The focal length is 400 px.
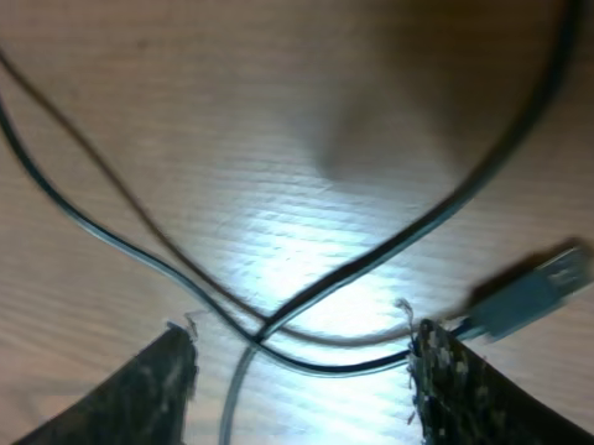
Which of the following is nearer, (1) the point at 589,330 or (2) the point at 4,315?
(1) the point at 589,330

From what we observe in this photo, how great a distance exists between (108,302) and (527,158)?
0.616 feet

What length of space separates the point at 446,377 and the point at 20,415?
277 mm

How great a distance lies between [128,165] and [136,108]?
2.4 centimetres

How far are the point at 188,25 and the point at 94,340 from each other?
0.525ft

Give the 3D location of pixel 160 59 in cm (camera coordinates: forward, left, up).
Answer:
(14.8, 5.1, 6.1)

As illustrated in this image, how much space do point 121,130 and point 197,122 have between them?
3.5 cm

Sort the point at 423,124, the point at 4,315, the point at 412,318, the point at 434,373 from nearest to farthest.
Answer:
1. the point at 434,373
2. the point at 423,124
3. the point at 412,318
4. the point at 4,315

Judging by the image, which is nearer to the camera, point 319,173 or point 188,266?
point 319,173

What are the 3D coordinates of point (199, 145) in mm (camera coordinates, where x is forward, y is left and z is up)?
(155, 38, 30)

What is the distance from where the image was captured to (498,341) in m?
0.149

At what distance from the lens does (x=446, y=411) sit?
0.077 m

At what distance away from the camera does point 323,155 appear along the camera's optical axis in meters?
0.144

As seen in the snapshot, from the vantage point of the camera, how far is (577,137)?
0.399 feet

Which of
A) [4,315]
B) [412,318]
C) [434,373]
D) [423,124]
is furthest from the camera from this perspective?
[4,315]

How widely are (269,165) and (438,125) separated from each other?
0.199 ft

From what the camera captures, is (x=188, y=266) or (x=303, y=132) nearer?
(x=303, y=132)

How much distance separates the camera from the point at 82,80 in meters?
0.159

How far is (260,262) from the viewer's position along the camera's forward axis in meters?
0.164

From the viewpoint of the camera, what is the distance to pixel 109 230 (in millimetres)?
180

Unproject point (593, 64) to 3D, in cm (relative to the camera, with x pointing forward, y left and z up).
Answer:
(11.5, -8.5, 4.5)

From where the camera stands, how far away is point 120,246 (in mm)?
180

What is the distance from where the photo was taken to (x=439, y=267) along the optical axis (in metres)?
0.145
